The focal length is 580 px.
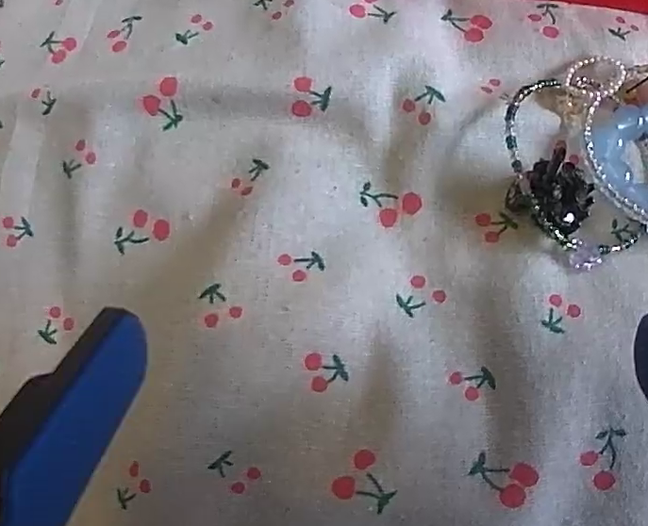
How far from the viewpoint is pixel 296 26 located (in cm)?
17.8

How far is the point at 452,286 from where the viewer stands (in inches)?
6.15

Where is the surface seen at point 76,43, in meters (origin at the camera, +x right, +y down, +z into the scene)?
(-0.094, -0.077, 0.192)

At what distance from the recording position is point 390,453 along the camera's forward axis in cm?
14.3

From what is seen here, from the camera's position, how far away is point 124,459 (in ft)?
0.487

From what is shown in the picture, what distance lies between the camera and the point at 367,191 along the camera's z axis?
6.50 inches

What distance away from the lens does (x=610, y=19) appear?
17.6cm

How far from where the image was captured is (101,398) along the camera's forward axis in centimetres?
9.5

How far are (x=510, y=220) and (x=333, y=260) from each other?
0.052m

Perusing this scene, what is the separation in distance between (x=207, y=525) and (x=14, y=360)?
0.256 feet

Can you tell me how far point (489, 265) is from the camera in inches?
6.20

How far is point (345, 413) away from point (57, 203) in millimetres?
110

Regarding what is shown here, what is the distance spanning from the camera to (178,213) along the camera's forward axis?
0.169 meters

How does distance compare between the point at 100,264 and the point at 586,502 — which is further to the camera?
the point at 100,264

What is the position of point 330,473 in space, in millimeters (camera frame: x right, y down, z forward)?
(1, 54, 143)

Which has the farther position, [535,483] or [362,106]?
[362,106]

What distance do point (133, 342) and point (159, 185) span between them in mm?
76

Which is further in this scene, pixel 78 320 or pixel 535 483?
pixel 78 320

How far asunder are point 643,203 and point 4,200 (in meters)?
0.208

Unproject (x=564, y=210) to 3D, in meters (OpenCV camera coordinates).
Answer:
(0.069, -0.013, 0.156)

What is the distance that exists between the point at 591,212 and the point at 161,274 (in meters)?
0.128
